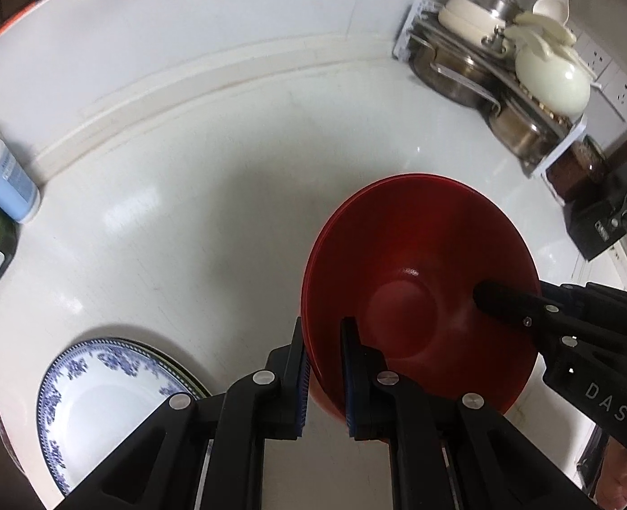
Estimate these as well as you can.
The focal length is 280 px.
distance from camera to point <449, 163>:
35 centimeters.
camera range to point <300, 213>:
28 centimeters.
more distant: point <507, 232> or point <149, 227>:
Point <149, 227>.
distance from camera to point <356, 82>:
41 centimeters.
